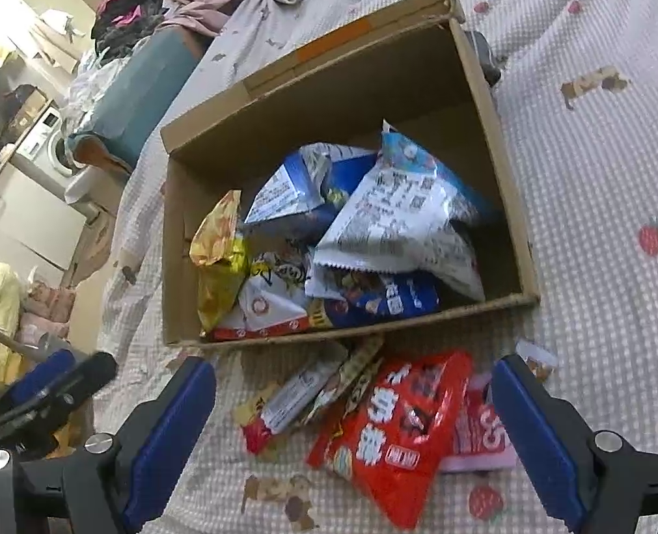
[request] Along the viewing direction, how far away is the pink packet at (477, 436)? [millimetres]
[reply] 209 mm
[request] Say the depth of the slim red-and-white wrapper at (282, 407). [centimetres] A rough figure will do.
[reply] 27 cm
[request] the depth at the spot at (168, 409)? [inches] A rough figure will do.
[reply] 4 in
